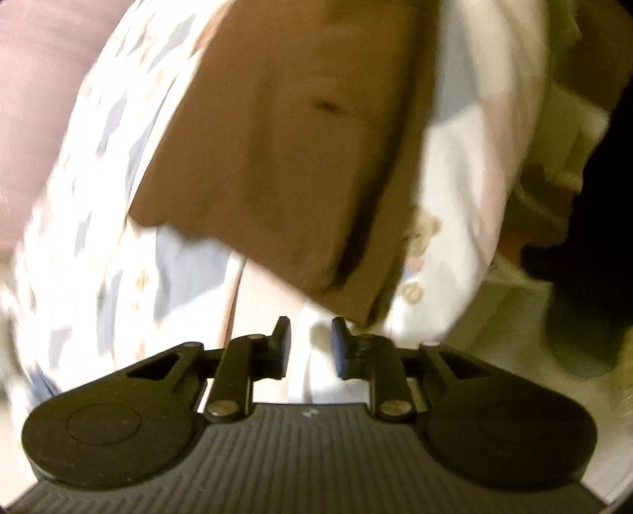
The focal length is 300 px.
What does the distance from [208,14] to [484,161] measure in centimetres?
50.7

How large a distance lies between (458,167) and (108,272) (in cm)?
50.2

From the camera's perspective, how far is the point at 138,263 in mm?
341

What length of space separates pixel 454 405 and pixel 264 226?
0.140 m

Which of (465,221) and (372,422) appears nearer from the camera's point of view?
(372,422)

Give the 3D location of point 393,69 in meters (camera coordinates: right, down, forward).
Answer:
(0.046, -0.104, 0.139)

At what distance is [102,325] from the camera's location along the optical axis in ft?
1.315

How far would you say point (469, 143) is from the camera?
12.9cm

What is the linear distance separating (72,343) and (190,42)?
2.030 ft

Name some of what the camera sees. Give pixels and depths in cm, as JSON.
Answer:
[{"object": "patterned bedspread", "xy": [99, 237], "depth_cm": 45.4}]

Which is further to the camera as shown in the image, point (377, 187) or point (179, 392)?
point (377, 187)

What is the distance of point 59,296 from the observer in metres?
0.531

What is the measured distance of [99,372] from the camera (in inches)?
15.08

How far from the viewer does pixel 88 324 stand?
1.456ft

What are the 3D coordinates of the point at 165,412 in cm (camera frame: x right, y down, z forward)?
(-3.3, 3.5, 5.4)

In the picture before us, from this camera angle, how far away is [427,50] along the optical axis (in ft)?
0.447

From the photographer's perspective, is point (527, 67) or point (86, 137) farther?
point (86, 137)

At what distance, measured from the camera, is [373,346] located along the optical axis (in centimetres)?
9.8
